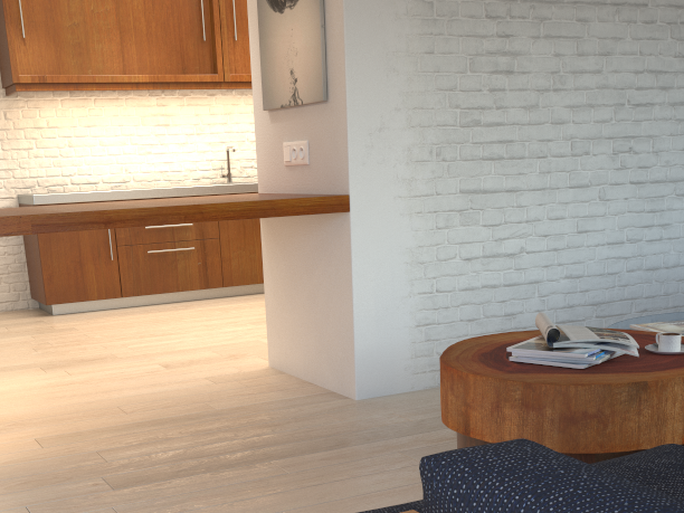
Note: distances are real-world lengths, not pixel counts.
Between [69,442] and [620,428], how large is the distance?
7.52ft

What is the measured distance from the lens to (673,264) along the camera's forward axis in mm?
5354

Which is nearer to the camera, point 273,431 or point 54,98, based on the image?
point 273,431

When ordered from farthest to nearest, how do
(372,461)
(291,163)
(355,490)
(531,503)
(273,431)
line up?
(291,163) → (273,431) → (372,461) → (355,490) → (531,503)

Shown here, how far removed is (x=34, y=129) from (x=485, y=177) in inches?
182

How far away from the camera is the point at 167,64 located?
26.9 ft

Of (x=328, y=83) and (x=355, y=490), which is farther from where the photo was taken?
(x=328, y=83)

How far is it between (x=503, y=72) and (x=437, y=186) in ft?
1.96

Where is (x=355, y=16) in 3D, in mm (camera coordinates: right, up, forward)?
(54, 967, 4367)

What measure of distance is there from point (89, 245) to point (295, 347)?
10.7 feet

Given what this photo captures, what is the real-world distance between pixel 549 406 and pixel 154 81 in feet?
19.7

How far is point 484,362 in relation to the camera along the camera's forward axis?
119 inches

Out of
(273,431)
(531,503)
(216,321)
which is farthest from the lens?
(216,321)

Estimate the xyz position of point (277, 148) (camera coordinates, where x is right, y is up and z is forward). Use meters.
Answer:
(-0.32, 0.51, 5.02)

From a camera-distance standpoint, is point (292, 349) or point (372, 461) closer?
point (372, 461)

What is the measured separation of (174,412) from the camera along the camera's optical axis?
4.38 metres

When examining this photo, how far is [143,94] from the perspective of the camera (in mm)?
8519

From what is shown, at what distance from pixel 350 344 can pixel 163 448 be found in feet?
3.56

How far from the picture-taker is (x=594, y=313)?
5122mm

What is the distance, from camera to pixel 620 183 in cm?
513

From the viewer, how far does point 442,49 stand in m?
4.58

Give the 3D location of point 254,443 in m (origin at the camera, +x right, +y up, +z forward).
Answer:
(-0.35, -0.73, 3.82)

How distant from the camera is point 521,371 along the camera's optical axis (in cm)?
288
